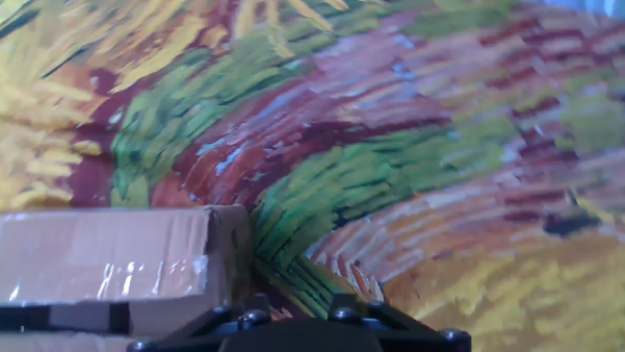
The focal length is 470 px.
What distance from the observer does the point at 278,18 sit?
1.411 ft

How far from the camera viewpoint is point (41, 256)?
26.5cm

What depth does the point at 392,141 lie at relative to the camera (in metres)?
0.424

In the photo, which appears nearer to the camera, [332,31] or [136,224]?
[136,224]

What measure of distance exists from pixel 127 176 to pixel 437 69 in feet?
0.971

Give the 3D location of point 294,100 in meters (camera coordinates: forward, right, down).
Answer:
(0.426, -0.016, -0.069)

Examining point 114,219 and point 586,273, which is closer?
point 114,219

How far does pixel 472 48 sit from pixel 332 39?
12.8 cm

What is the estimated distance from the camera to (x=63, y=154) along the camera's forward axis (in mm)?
422

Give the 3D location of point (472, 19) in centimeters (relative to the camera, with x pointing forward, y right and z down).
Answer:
(43.1, 14.6, -14.3)

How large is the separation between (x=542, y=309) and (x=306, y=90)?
0.285 m

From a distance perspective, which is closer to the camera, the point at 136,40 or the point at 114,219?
the point at 114,219

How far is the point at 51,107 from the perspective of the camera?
1.391ft

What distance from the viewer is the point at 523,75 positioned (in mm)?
429

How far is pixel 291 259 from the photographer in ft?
1.372

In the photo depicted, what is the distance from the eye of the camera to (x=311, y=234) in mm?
419

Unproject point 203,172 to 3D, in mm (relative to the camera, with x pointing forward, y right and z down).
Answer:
(422, -98, -3)

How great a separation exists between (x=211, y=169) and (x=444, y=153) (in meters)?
0.210

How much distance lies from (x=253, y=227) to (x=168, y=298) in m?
0.168

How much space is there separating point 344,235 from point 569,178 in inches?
8.16

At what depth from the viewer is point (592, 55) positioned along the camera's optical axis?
1.413ft
